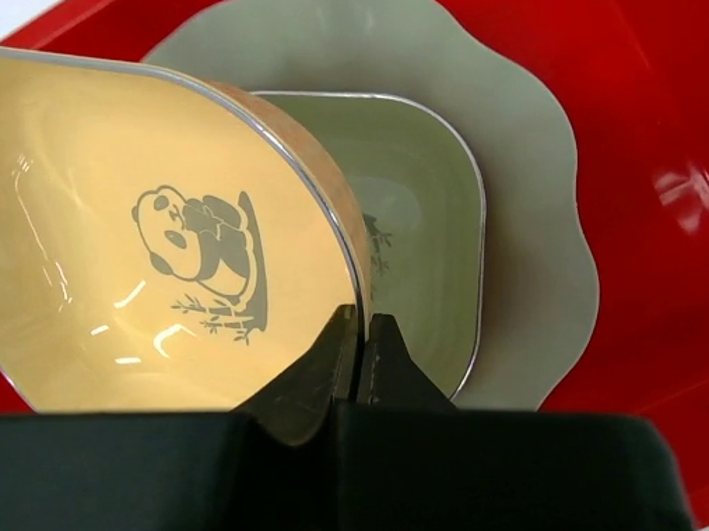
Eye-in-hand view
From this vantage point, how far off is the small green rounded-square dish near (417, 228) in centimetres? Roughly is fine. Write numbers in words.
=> Twenty-five centimetres.
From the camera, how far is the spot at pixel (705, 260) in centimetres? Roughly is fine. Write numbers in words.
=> Twenty-four centimetres.
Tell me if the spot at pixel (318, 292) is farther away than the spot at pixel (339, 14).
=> No.
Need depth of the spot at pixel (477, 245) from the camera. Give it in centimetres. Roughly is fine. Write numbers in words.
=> Twenty-two centimetres.
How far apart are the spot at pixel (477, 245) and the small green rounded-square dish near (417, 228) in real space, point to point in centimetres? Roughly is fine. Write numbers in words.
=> Four centimetres.
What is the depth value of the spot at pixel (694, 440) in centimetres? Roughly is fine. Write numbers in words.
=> Twenty-one centimetres.
